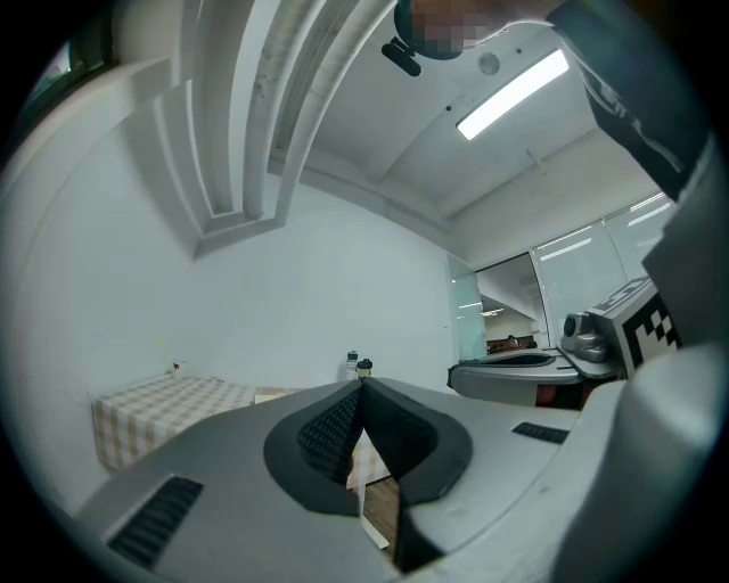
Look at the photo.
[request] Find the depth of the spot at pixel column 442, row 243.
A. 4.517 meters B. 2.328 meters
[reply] B.
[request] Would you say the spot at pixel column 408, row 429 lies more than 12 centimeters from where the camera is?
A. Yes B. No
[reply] B.
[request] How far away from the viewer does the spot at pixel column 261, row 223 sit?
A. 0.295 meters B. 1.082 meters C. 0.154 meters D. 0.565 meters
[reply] B.
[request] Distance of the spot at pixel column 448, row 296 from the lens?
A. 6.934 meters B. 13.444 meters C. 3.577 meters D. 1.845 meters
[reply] D.
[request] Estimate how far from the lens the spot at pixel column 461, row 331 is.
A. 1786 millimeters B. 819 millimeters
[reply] A.
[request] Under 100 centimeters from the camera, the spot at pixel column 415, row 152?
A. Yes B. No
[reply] B.
